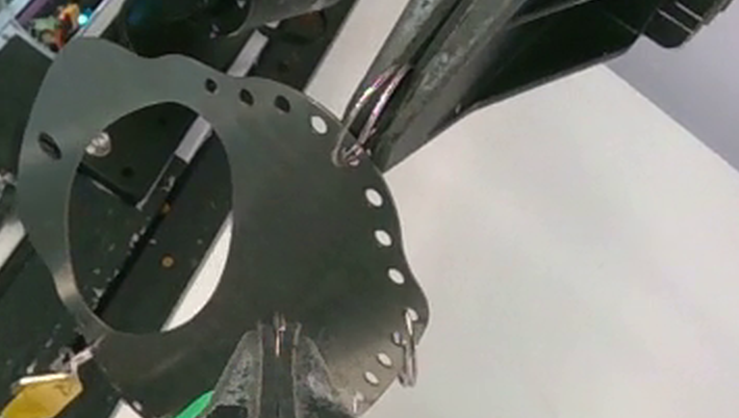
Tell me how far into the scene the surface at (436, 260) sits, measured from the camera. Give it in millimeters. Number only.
563

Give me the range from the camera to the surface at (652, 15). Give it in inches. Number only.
8.2

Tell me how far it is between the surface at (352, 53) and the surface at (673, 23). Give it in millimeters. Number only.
400

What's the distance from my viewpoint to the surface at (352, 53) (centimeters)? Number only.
60.0

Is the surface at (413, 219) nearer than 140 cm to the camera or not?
Yep.

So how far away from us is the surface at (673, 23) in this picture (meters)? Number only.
0.213

